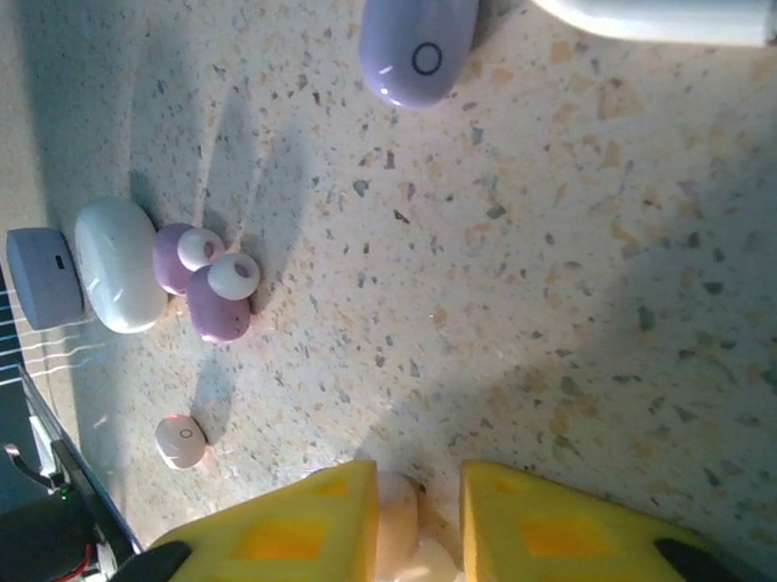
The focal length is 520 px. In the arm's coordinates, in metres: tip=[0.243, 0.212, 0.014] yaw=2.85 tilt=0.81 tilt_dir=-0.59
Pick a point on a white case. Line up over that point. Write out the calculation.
White case: pixel (117, 268)
Spot straight below the gripper: (448, 469)
Gap right in the image ≈ -0.129 m
Gap up in the image ≈ 0.024 m
Image right, in the arm's axes = (cos(yaw), sin(yaw)) = (cos(2.85), sin(2.85)) = (-0.958, 0.287)
Image up, in the arm's axes = (-sin(yaw), cos(yaw)) = (-0.287, -0.958)
Move = gap right · image right + gap up · image up = -0.129 · (-0.958, 0.287) + 0.024 · (-0.287, -0.958) = (0.117, -0.060) m
New position = tip + move = (0.243, 0.212) + (0.117, -0.060) = (0.360, 0.152) m
Length of the move = √(0.117² + (-0.060)²) = 0.131 m
Already lined up (within 0.02 m)? 0.131 ≥ 0.02, so no
